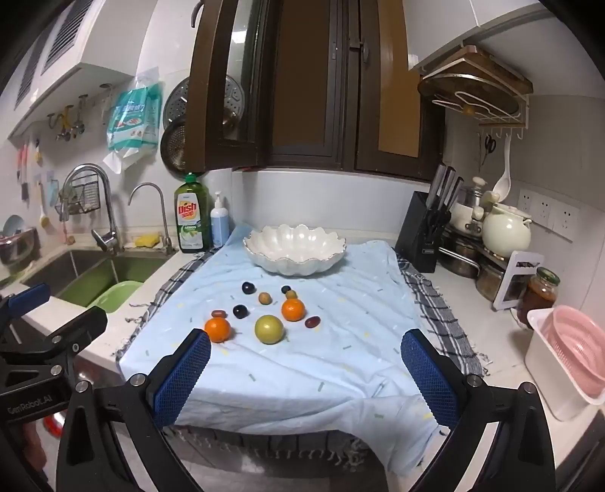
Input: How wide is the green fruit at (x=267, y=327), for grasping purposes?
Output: roughly 0.048 metres
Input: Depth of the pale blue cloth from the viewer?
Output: It's roughly 0.308 metres from the lens.
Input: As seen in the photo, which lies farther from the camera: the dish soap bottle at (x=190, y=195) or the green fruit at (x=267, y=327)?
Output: The farther one is the dish soap bottle.
